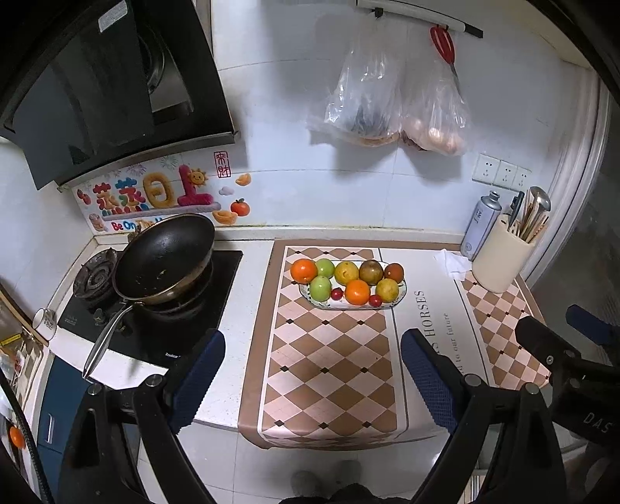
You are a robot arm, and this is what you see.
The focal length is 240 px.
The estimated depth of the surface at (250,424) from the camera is 36.6 centimeters.
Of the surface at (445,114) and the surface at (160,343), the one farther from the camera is the surface at (160,343).
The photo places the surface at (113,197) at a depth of 62.5 centimeters.
